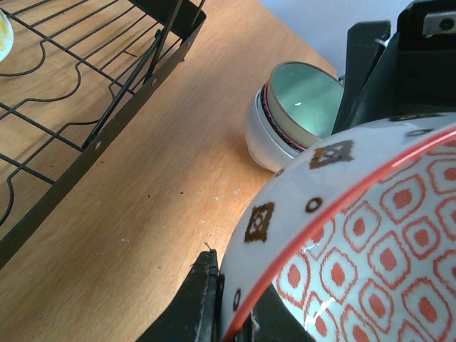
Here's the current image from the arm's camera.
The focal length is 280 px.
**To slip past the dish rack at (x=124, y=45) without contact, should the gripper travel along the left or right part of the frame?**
Right

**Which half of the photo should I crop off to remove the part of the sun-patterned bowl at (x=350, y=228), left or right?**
Right

